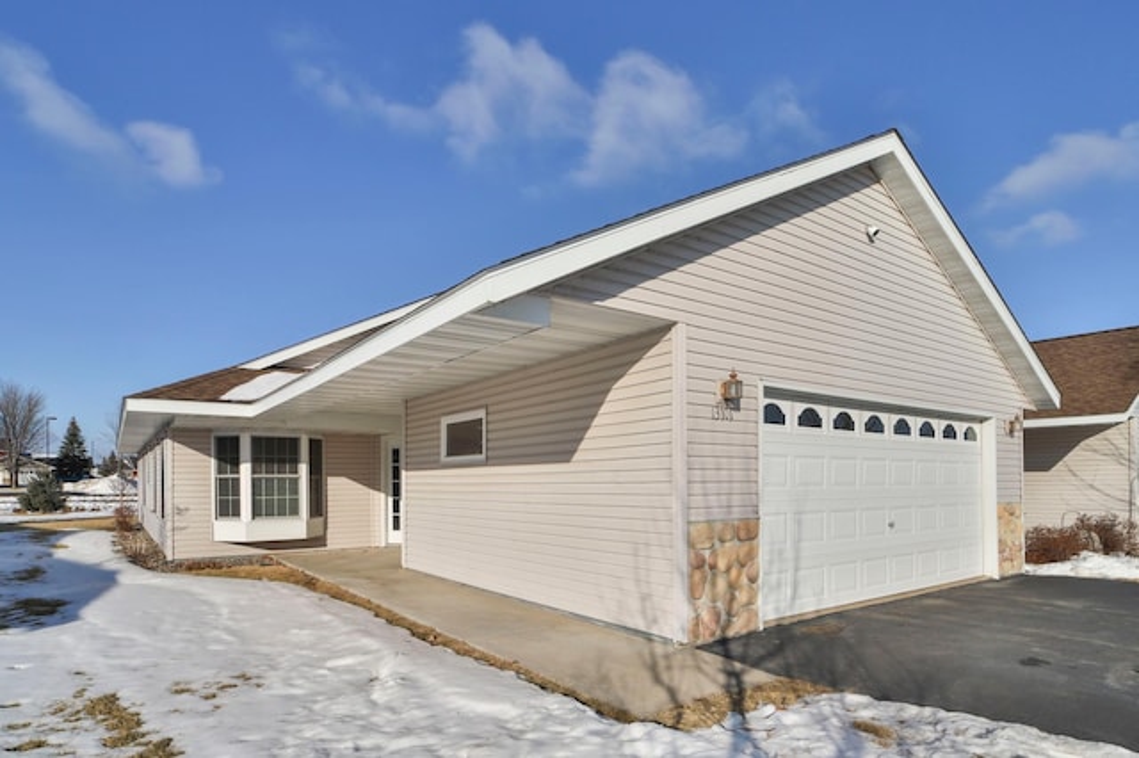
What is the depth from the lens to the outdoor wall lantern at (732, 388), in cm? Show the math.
Edges: (733, 370), (729, 410)
True size across the line of sight ≈ 37.1 cm
Apparent size = √((733 - 729)² + (410 - 370)²) = 40 px
Focal length ≈ 710 px
Depth = focal length · true size / apparent size = 710 · 37.1 / 40 = 658.5 cm
